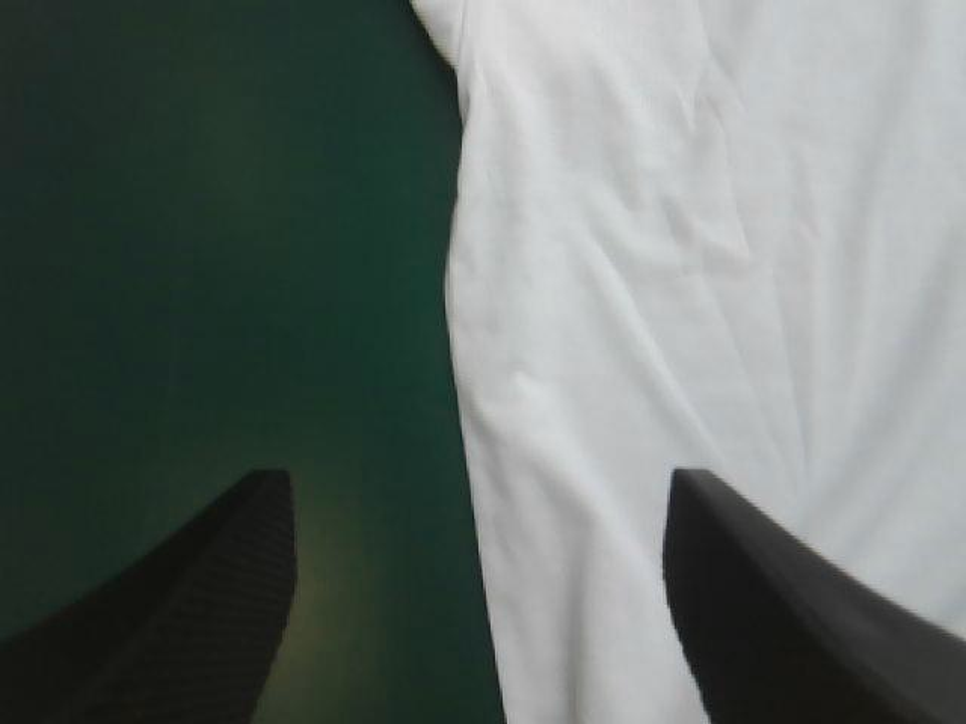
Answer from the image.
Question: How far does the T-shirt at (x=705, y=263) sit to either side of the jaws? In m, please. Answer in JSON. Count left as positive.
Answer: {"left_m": -0.087}

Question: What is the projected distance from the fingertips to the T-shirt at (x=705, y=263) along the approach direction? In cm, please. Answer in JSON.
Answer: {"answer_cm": 17.4}

